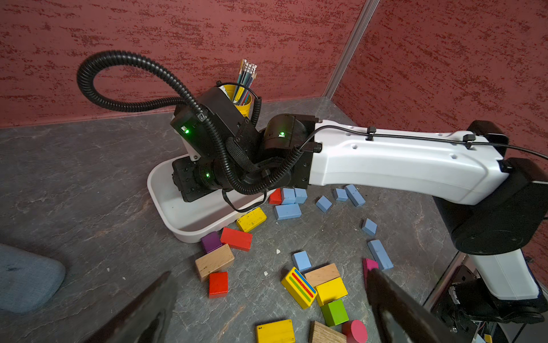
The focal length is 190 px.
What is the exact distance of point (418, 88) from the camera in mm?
658

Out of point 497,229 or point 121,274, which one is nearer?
point 497,229

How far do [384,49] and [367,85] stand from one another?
0.416 ft

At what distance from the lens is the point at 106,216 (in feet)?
1.158

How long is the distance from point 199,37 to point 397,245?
2.320 feet

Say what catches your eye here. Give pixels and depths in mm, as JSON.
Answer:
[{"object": "red block", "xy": [218, 285], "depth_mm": 309}, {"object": "wooden block", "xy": [214, 261], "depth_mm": 328}]

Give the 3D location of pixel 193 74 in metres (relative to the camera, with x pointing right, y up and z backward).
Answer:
(-0.223, 0.254, -0.545)

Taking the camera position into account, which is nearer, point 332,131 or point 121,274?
point 332,131

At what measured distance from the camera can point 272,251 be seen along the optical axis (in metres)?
0.395

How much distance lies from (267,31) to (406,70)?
0.500 meters

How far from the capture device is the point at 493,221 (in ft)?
0.629

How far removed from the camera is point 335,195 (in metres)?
0.529

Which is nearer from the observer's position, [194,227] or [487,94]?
[194,227]

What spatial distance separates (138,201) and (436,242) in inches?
29.59

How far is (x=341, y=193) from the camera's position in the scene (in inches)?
20.94

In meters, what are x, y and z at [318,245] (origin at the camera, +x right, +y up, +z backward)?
(0.104, -0.158, -0.431)

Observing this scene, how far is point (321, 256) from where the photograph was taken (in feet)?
1.370

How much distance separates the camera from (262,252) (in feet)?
1.279
